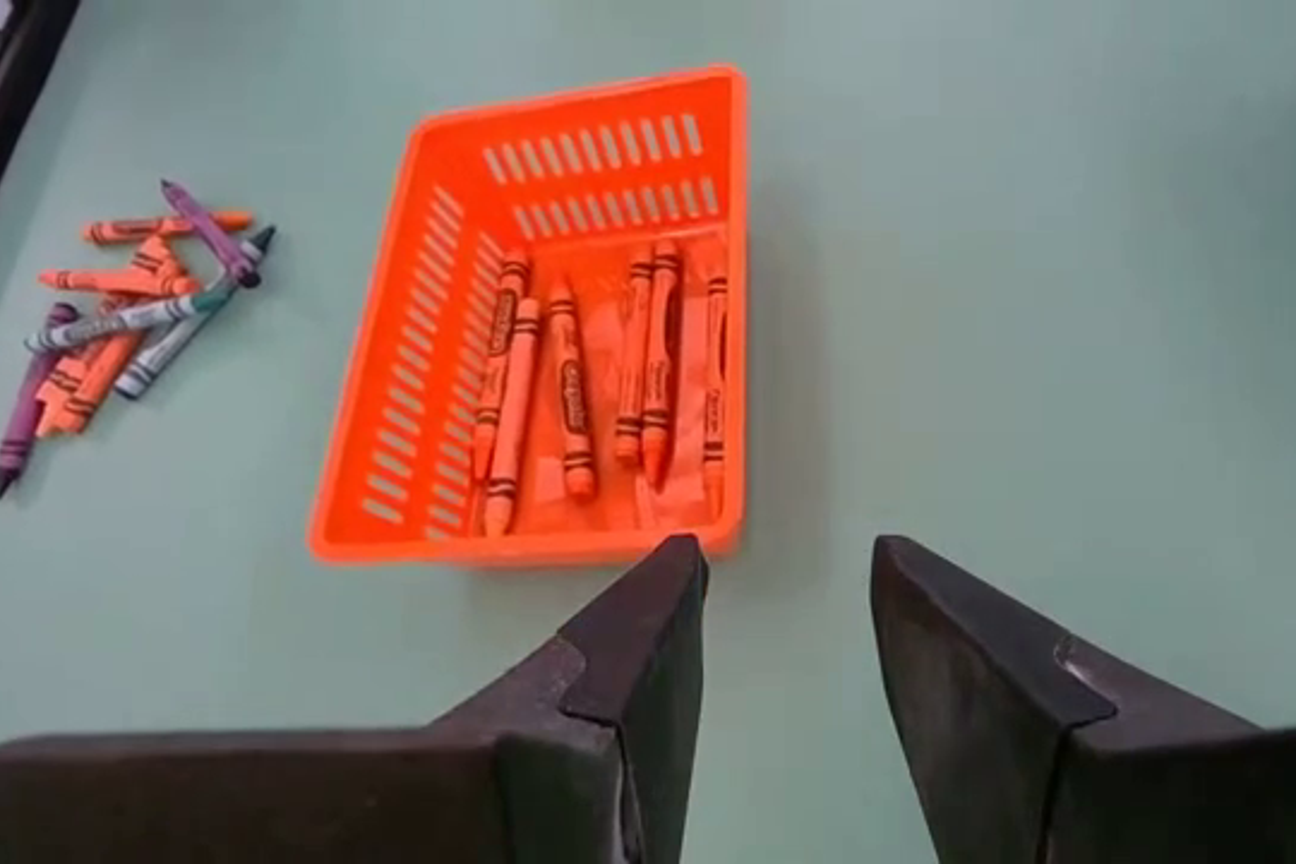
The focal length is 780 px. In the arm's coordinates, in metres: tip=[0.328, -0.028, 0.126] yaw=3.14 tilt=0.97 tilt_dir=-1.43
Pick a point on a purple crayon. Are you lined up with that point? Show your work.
Purple crayon: at (241, 267)
Where the gripper would land if lowered vertically: (849, 759)
Offset right in the image: about -0.235 m
Offset up in the image: about 0.202 m
Image right, in the arm's axes = (cos(yaw), sin(yaw)) = (cos(3.14), sin(3.14)) = (-1.000, 0.002)
Image up, in the arm's axes = (-sin(yaw), cos(yaw)) = (-0.002, -1.000)
Move = offset right * image right + offset up * image up = -0.235 * (-1.000, 0.002) + 0.202 * (-0.002, -1.000) = (0.235, -0.202) m
Target = tip + move = (0.328, -0.028) + (0.235, -0.202) = (0.563, -0.230) m
Distance to move = sqrt(0.235^2 + (-0.202)^2) = 0.310 m
Lined up (within 0.02 m)? 0.310 >= 0.02, so no
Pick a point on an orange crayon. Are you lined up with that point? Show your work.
Orange crayon: at (560, 308)
Where the gripper would land if lowered vertically: (849, 759)
Offset right in the image: about -0.088 m
Offset up in the image: about 0.156 m
Image right, in the arm's axes = (cos(yaw), sin(yaw)) = (cos(3.14), sin(3.14)) = (-1.000, 0.002)
Image up, in the arm's axes = (-sin(yaw), cos(yaw)) = (-0.002, -1.000)
Move = offset right * image right + offset up * image up = -0.088 * (-1.000, 0.002) + 0.156 * (-0.002, -1.000) = (0.088, -0.156) m
Target = tip + move = (0.328, -0.028) + (0.088, -0.156) = (0.416, -0.184) m
Distance to move = sqrt(0.088^2 + (-0.156)^2) = 0.179 m
Lined up (within 0.02 m)? 0.179 >= 0.02, so no
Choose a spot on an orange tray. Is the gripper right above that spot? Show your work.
Orange tray: at (589, 171)
Where the gripper would land if lowered vertically: (849, 759)
Offset right in the image: about -0.069 m
Offset up in the image: about 0.189 m
Image right, in the arm's axes = (cos(yaw), sin(yaw)) = (cos(3.14), sin(3.14)) = (-1.000, 0.002)
Image up, in the arm's axes = (-sin(yaw), cos(yaw)) = (-0.002, -1.000)
Move = offset right * image right + offset up * image up = -0.069 * (-1.000, 0.002) + 0.189 * (-0.002, -1.000) = (0.069, -0.189) m
Target = tip + move = (0.328, -0.028) + (0.069, -0.189) = (0.397, -0.217) m
Distance to move = sqrt(0.069^2 + (-0.189)^2) = 0.201 m
Lined up (within 0.02 m)? 0.201 >= 0.02, so no
